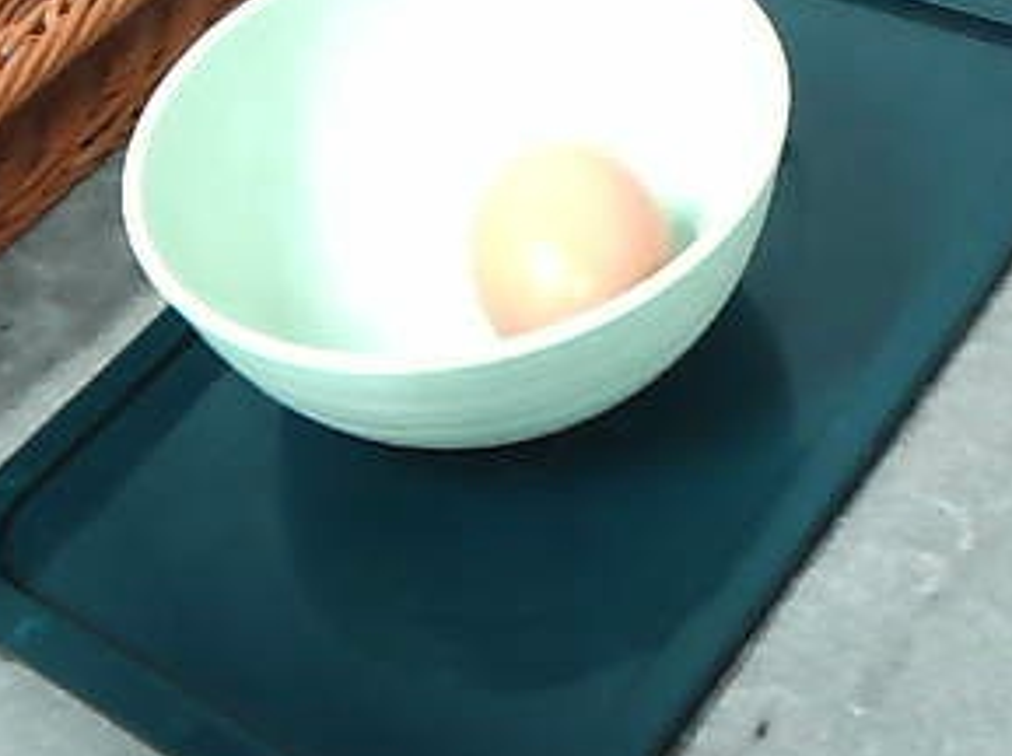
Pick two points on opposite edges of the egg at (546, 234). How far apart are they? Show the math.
Actual size ≈ 4.1 cm
Opposite edges: (473, 271), (642, 187)
Size in pixels = √((642 - 473)² + (271 - 187)²) = 189 px
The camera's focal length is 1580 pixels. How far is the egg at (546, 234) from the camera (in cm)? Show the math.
Depth = focal length × actual size / size in pixels = 1580 × 4.1 / 189 = 34.3 cm
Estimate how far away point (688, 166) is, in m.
0.340
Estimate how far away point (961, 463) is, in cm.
32.1
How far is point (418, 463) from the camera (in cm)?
33.9
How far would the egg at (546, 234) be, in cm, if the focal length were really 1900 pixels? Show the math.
Depth = focal length × actual size / size in pixels = 1900 × 4.1 / 189 = 41.2 cm
